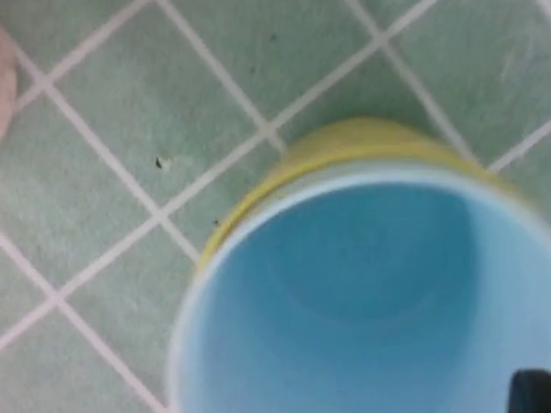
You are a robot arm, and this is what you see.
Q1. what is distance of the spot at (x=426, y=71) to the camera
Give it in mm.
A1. 253 millimeters.

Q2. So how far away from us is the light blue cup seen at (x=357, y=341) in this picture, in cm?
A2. Approximately 26.3 centimeters.

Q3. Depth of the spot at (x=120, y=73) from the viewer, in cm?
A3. Roughly 25.3 centimeters from the viewpoint.

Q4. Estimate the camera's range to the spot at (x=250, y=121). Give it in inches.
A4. The spot at (x=250, y=121) sits about 10.0 inches away.

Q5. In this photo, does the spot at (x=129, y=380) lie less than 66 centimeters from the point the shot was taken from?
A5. Yep

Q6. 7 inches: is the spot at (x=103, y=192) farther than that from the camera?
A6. Yep

